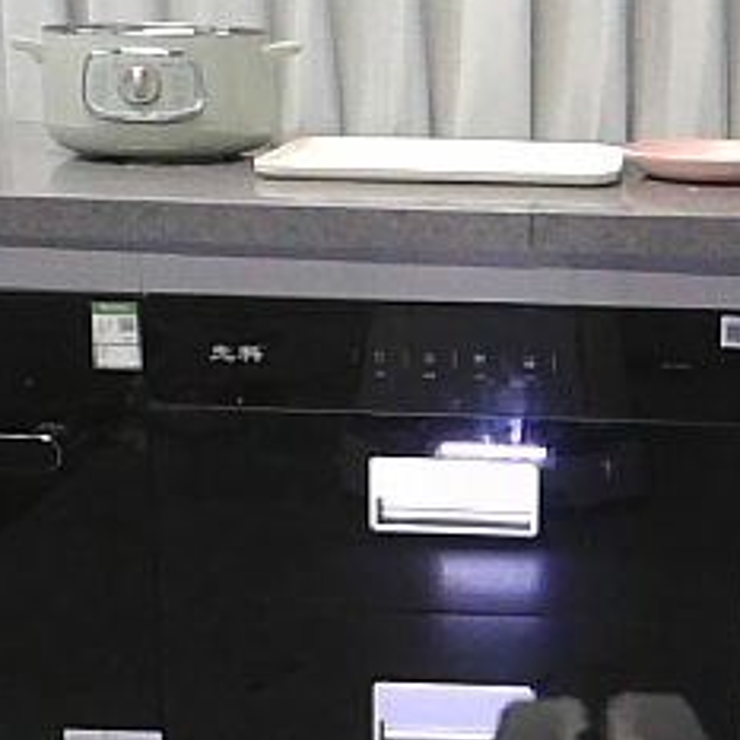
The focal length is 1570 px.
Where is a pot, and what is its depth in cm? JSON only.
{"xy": [160, 90], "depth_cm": 163.9}
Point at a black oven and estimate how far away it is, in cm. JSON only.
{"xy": [433, 516], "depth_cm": 154.0}
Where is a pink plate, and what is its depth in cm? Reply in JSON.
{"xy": [697, 160], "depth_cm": 161.7}
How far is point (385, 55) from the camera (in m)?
2.04
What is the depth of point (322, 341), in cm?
149.3
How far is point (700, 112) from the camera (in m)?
2.03
